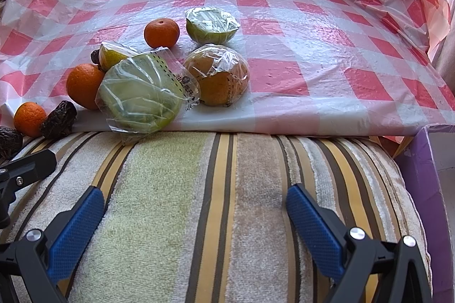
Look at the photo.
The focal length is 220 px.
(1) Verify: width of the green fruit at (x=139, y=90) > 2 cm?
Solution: yes
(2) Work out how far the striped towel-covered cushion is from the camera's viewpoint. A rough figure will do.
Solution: 8 cm
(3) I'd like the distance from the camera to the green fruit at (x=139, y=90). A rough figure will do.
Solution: 15 cm
